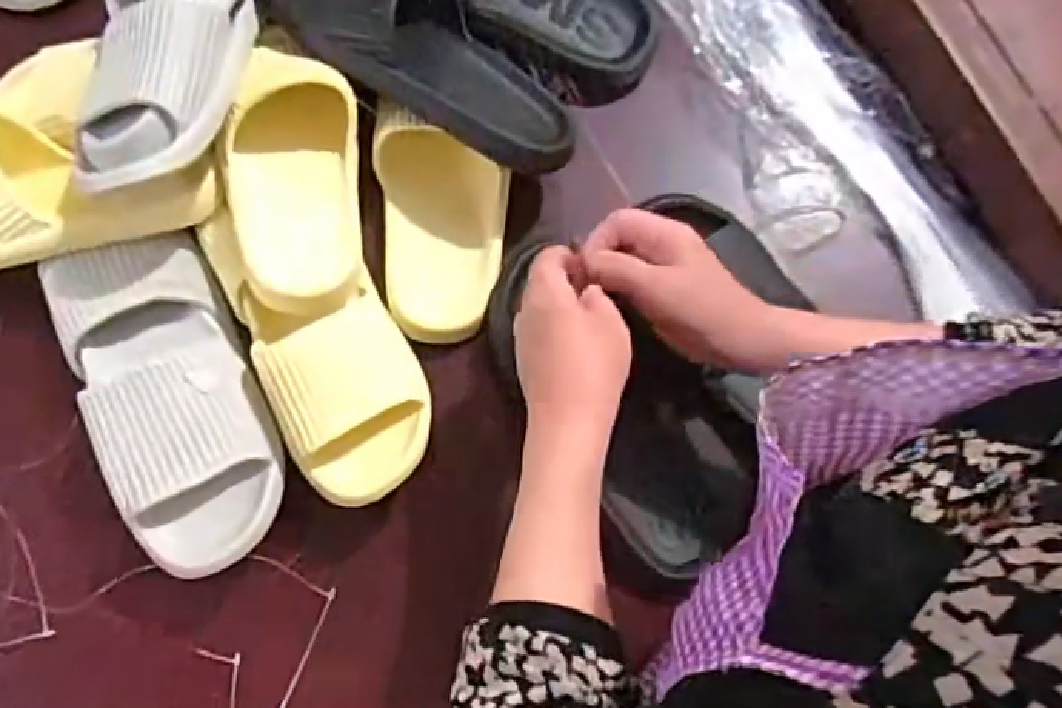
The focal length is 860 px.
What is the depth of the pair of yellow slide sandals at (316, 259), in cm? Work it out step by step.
Endpoints: (253, 53), (368, 507)
Real span ≈ 33.1 cm
Span in pixels = sqrt((368 - 253)^2 + (507 - 53)^2) = 468 px
Depth = focal length * real span / span in pixels = 860 * 33.1 / 468 = 60.8 cm
